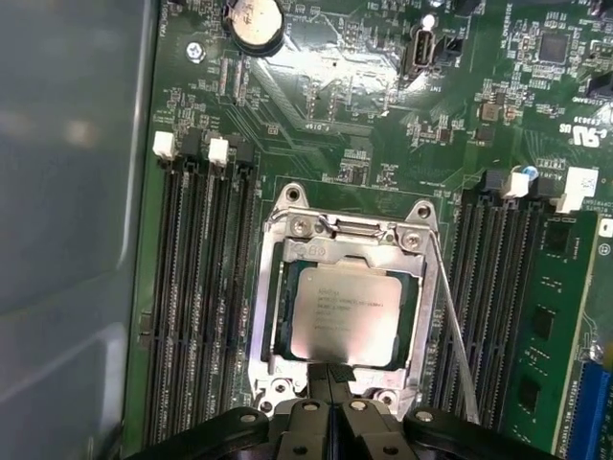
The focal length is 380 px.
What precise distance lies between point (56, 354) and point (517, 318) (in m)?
0.178

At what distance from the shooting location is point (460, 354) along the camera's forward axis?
0.167 meters

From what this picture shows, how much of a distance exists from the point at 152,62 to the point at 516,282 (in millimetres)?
180

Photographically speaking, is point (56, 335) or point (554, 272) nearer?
point (56, 335)

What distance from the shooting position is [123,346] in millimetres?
166

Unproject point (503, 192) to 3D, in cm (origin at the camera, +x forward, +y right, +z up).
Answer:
(15.0, 7.9, 1.7)

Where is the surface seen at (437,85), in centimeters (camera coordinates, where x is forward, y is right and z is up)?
(16.0, 5.6, 6.3)

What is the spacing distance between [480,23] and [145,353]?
202 mm

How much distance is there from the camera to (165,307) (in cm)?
16.4

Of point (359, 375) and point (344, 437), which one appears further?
point (359, 375)

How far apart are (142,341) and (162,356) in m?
0.011

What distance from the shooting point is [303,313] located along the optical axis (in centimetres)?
16.1

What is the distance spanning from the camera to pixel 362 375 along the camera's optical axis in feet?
0.534

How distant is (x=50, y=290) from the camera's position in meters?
0.111

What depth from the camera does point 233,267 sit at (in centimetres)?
16.3

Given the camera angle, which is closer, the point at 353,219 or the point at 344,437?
the point at 344,437

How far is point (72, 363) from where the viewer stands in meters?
0.129

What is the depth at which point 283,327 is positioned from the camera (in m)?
0.163

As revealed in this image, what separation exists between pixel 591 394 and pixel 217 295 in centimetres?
17.2

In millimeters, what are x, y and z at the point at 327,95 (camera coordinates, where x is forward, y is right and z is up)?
(159, 9, 59)

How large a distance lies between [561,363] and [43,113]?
0.187 metres
